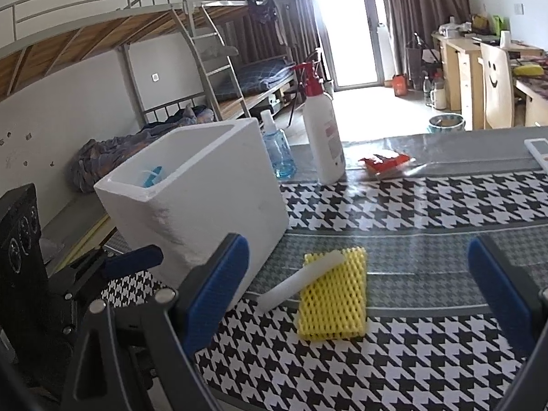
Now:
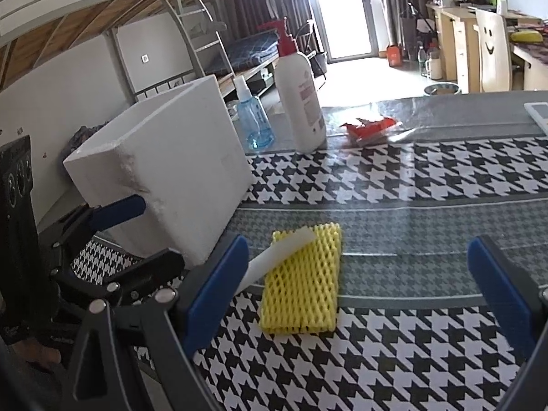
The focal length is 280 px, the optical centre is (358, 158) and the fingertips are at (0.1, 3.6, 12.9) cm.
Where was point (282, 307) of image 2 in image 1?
[318, 317]
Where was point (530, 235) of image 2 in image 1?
[525, 257]
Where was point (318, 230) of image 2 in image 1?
[346, 253]
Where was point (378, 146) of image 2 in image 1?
[394, 180]
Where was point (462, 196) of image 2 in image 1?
[469, 225]
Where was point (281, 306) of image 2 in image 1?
[317, 316]
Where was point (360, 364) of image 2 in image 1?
[387, 362]
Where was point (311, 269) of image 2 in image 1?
[341, 285]
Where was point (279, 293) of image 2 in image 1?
[314, 306]
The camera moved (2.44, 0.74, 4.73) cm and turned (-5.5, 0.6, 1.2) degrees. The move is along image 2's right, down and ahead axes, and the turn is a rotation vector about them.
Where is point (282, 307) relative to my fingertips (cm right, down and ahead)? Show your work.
In image 1: (318, 317)
Lens distortion: too large to triangulate
Depth by eye ≈ 19.6 cm
Right of the camera ≈ -6.1 cm
Down from the camera ≈ 12.0 cm
From the fingertips = (right, down, depth) − fingertips = (-6.1, 12.0, 19.6) − (0.1, 3.6, 12.9) = (-6.2, 8.4, 6.7) cm
Would the fingertips close on that exact spot? no
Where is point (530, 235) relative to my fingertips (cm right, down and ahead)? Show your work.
In image 1: (525, 257)
Lens distortion: too large to triangulate
Depth by eye ≈ 21.7 cm
Right of the camera ≈ 16.0 cm
Down from the camera ≈ 7.2 cm
From the fingertips = (right, down, depth) − fingertips = (16.0, 7.2, 21.7) − (0.1, 3.6, 12.9) = (15.9, 3.6, 8.8) cm
Would the fingertips close on that exact spot? no
